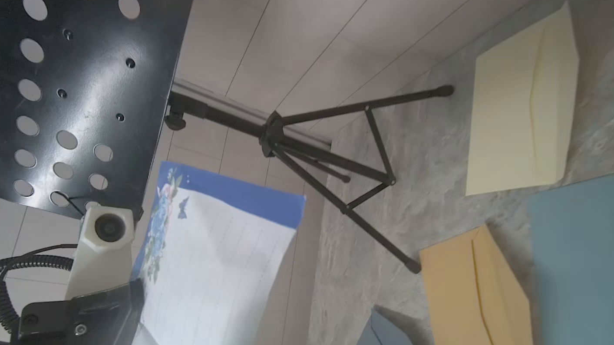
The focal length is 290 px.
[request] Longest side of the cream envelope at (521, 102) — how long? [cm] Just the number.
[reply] 22.1
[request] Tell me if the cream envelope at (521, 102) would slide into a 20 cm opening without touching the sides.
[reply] Yes
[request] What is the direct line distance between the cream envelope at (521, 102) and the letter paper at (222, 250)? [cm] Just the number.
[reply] 47.0
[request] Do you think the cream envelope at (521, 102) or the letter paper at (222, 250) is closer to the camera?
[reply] letter paper
